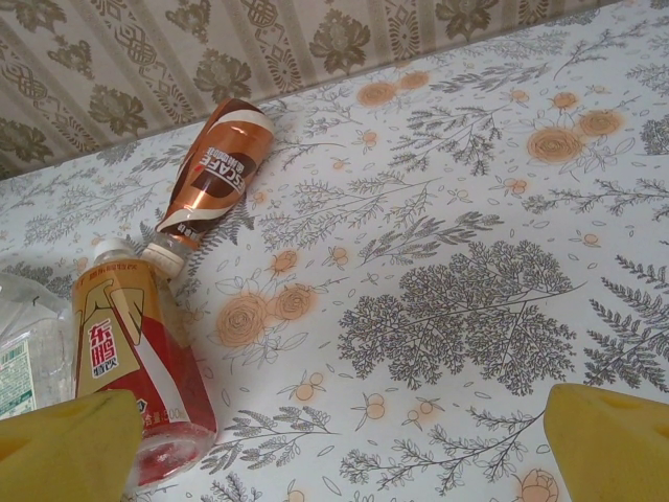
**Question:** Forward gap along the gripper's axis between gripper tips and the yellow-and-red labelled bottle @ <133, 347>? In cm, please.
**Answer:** 12.3 cm

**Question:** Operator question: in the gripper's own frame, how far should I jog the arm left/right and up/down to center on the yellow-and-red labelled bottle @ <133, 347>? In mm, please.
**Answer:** 120 mm to the left and 80 mm down

